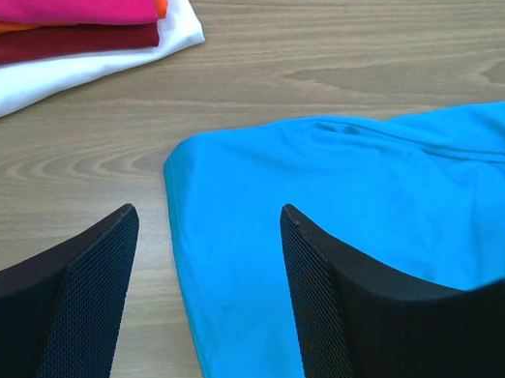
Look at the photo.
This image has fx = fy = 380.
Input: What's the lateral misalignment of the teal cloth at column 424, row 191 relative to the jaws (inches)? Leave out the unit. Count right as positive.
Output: +7.0
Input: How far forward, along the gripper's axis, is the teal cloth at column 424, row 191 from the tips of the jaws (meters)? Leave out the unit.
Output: 0.108
